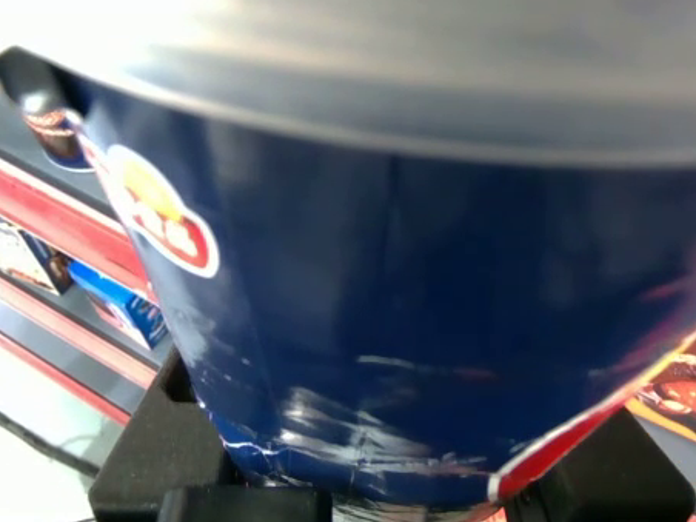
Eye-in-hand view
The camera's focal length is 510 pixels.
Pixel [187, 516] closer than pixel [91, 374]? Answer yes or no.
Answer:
Yes.
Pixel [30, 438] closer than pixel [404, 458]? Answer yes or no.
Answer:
No.
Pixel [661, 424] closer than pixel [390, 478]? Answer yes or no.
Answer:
No.
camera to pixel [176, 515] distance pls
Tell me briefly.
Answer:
About 6.2 cm from the camera.
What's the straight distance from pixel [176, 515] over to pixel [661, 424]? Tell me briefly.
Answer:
It comes to 25.3 cm.
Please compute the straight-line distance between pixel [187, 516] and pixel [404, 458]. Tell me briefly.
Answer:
2.8 cm
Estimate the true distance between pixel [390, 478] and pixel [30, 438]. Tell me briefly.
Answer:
~127.9 cm
